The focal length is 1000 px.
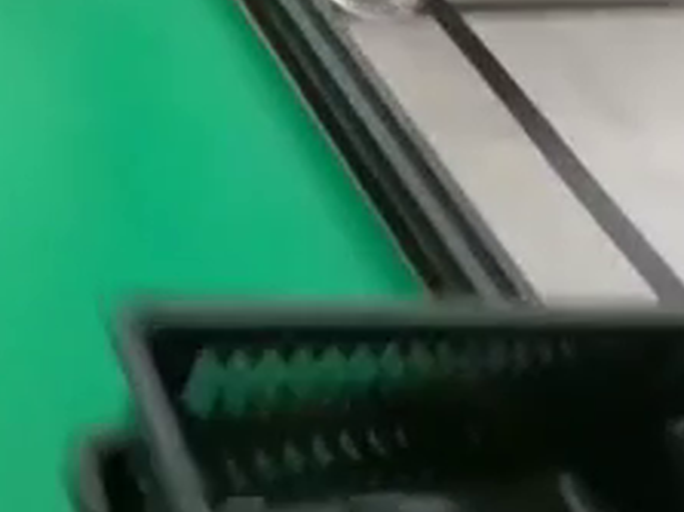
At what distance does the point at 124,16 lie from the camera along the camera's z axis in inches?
15.46

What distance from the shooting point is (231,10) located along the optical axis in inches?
16.40

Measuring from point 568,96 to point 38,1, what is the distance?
1.72 meters

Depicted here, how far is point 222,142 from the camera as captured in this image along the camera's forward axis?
1.158ft

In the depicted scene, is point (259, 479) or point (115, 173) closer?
point (259, 479)

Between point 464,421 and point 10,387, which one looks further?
point 10,387

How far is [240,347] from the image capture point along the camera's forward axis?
7.17 inches

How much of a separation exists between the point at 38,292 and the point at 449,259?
0.413 feet

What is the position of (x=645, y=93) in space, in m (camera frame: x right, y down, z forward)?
(0.582, -0.310, 2.095)

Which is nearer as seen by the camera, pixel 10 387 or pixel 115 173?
pixel 10 387

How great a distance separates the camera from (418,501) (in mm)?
232

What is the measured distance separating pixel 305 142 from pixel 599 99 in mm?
1755

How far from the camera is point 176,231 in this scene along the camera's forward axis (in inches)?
12.38

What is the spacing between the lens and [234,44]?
0.40m

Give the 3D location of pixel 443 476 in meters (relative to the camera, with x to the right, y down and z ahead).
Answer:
(0.023, 0.052, 0.235)

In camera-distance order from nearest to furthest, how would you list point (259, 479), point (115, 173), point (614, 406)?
point (259, 479), point (614, 406), point (115, 173)

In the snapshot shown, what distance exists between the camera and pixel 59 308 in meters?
0.28

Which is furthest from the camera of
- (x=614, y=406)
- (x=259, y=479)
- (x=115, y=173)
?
(x=115, y=173)

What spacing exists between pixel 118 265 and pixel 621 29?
2.11 meters

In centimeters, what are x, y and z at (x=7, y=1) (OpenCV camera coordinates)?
(-12.8, -9.7, 37.9)

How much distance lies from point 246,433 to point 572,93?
1903 mm

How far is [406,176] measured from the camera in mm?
338

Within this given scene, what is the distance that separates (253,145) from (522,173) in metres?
1.47
